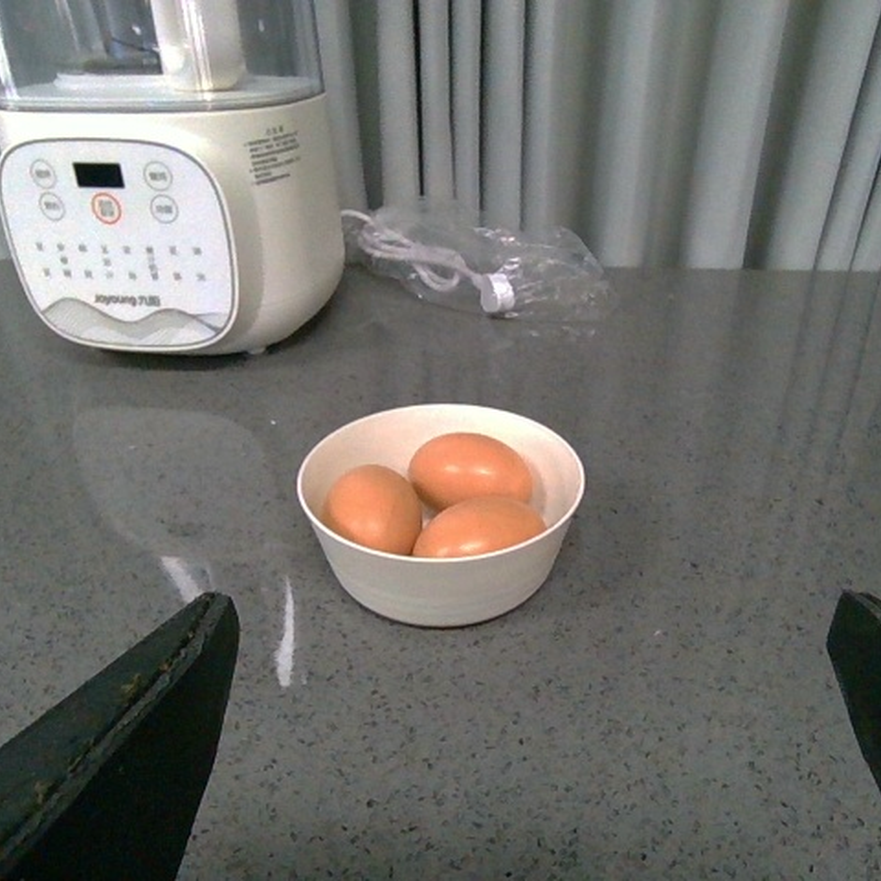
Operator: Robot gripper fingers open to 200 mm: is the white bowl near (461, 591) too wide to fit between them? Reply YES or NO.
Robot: NO
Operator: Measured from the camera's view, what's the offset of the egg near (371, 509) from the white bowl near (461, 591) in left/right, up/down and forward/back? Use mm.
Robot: Left by 36 mm, up by 29 mm and forward by 23 mm
